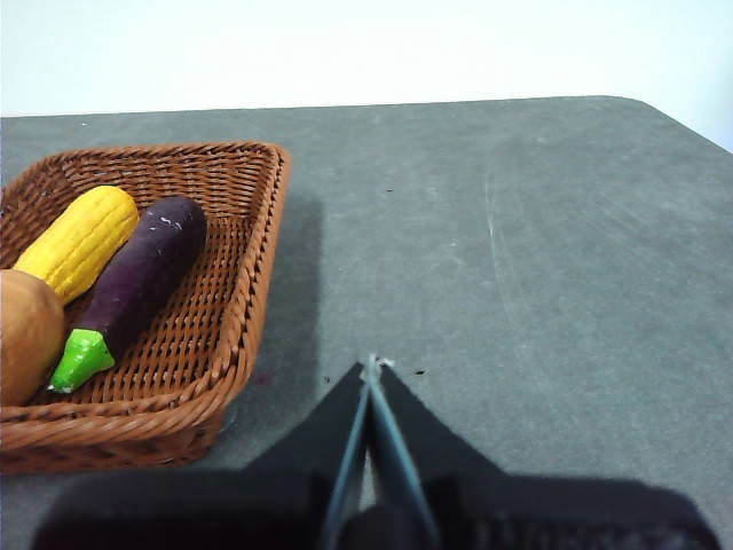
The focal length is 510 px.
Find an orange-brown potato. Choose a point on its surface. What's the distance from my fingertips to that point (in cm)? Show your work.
Where the fingertips would meet: pixel (375, 373), depth ≈ 13.4 cm
Orange-brown potato: pixel (22, 334), depth ≈ 23.6 cm
Ahead = object depth − fingertip depth = 23.6 − 13.4 = 10.2 cm
Right of the fingertips ≈ -16.1 cm
Down from the fingertips ≈ 0.2 cm
Straight-line distance = √(ahead² + right² + down²) = √(10.2² + (-16.1)² + 0.2²) = 19.1 cm
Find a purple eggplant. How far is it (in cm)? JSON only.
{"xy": [144, 281], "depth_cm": 29.9}
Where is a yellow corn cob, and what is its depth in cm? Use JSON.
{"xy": [79, 237], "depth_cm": 32.4}
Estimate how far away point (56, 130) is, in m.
0.639
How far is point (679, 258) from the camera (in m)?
0.389
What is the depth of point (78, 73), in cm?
66.8
